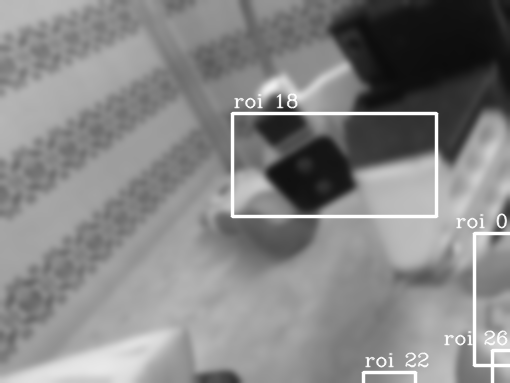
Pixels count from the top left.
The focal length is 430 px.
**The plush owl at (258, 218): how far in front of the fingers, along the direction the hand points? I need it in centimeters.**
36.0

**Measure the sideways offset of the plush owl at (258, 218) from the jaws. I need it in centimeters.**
left 7.6

